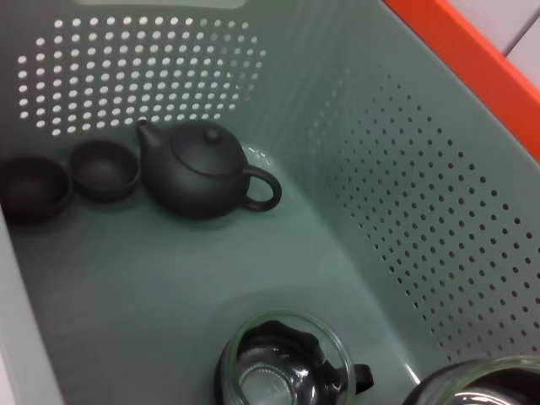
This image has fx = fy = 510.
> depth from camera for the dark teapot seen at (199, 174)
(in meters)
That's 0.37 meters.
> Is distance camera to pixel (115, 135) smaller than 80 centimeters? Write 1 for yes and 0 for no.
1
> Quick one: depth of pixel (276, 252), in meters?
The camera is 0.41 meters from pixel (276, 252).
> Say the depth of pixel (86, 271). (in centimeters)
Approximately 35 centimeters.
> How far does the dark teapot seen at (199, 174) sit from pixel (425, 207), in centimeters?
Estimated: 16 centimeters.
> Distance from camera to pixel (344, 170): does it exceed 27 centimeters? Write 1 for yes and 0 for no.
1
